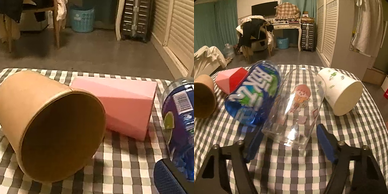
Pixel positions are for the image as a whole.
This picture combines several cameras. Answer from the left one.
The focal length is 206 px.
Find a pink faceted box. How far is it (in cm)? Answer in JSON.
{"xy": [127, 106], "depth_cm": 20.3}
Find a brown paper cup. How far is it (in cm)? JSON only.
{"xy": [48, 124], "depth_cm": 22.8}
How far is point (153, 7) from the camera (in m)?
2.141
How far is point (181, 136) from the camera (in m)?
0.173
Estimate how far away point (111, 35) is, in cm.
229.3
